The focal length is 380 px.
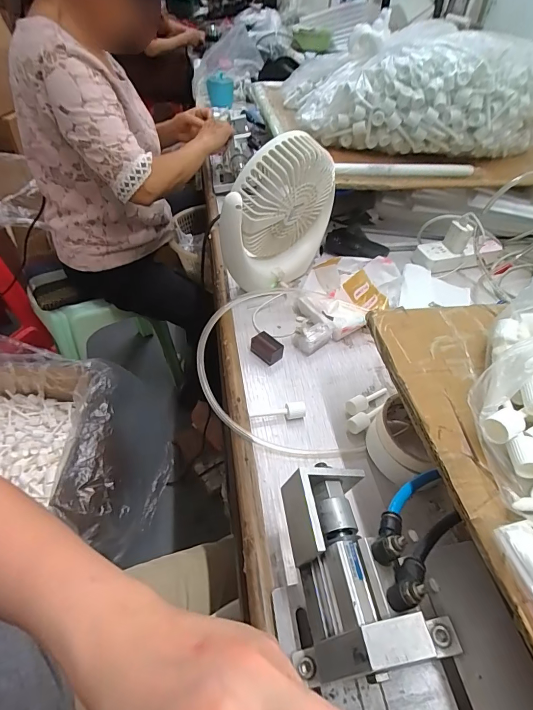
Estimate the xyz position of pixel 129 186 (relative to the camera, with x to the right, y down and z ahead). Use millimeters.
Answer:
(-241, -296, 657)

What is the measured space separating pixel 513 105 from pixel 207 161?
609mm

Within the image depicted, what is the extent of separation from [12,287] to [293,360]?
1.006 m

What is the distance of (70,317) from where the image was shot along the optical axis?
97.8cm

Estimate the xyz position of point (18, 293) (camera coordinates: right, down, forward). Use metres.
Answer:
(-0.742, -0.186, 1.130)

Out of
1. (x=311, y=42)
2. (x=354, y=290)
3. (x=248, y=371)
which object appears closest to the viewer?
(x=248, y=371)

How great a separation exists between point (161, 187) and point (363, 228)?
0.393 m

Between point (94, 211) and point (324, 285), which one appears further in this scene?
point (94, 211)

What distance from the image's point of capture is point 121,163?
63.7 centimetres

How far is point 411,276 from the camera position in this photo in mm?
649

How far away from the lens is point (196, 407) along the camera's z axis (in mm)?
1112

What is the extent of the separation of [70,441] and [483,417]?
24.90 inches

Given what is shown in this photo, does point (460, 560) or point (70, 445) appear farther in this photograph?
point (70, 445)

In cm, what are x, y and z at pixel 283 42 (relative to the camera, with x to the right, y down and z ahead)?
(8.9, -161.4, 191.8)

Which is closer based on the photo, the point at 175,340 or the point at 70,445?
the point at 70,445

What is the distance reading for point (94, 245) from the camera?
83.3 centimetres

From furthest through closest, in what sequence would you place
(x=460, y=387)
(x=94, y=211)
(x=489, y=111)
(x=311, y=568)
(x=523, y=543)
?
(x=94, y=211), (x=489, y=111), (x=460, y=387), (x=311, y=568), (x=523, y=543)

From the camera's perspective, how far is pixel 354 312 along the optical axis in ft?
1.790

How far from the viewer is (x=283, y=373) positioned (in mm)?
483

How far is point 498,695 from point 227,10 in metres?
2.951

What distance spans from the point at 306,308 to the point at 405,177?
0.308m

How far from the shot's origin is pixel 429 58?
0.603 m

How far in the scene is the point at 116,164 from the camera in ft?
2.091
